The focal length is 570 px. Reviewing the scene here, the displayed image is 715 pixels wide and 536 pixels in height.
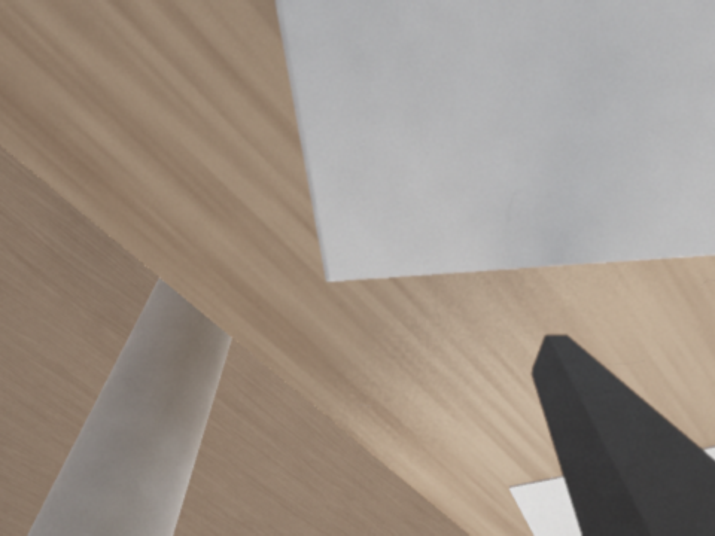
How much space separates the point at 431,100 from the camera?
0.076 meters

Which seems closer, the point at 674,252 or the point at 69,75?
the point at 674,252

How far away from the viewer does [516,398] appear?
23.4 cm

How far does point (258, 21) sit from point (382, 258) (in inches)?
3.63

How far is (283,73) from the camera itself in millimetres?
158

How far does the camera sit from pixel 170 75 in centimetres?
15.9

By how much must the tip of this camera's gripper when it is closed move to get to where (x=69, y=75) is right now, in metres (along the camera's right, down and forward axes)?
(-0.062, -0.070, 0.065)

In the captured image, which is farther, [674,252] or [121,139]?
[121,139]

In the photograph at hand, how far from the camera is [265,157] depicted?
0.568 ft

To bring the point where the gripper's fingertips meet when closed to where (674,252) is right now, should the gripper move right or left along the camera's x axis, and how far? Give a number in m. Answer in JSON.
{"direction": "right", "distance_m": 0.069}

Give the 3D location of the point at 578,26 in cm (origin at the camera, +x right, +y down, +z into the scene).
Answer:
(2.6, -2.9, 7.0)

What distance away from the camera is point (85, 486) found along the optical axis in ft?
1.174

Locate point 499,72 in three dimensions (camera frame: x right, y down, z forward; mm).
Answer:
(18, -25, 73)

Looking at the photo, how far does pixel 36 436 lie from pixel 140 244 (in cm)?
134.6

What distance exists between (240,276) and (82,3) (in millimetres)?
96

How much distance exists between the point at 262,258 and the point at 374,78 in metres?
0.129

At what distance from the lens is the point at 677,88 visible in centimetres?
7.4

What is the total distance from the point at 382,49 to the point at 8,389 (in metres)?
1.383

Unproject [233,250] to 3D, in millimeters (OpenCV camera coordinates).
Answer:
(-43, -6, 194)

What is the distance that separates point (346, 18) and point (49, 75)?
0.128 meters

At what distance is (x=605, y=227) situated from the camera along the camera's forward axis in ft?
0.284

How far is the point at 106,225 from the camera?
19.0 cm

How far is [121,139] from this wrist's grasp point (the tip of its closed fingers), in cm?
10.7
